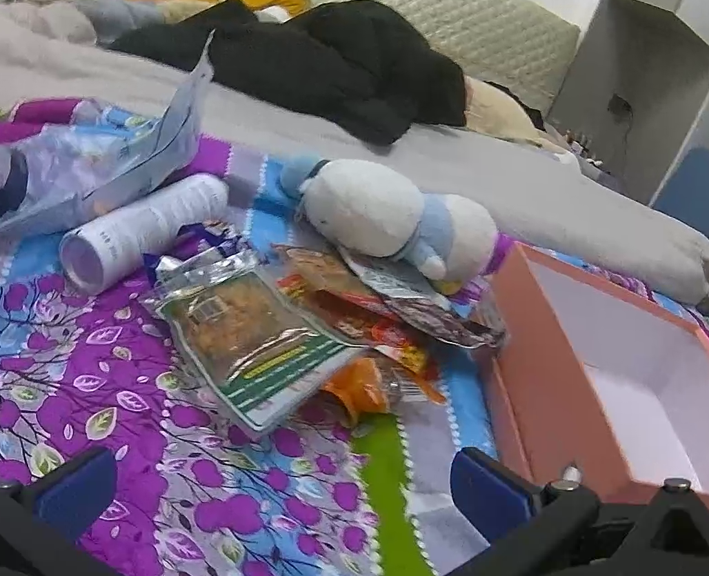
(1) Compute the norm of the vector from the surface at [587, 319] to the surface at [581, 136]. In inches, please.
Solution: 77.1 in
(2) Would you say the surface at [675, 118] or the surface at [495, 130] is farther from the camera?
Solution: The surface at [675, 118]
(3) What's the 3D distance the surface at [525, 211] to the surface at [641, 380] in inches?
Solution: 12.7 in
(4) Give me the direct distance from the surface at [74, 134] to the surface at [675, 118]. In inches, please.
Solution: 88.8 in
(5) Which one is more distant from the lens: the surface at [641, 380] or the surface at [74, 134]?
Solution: The surface at [641, 380]
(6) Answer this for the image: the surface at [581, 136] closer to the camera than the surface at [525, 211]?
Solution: No
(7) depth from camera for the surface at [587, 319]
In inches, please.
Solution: 23.0 in
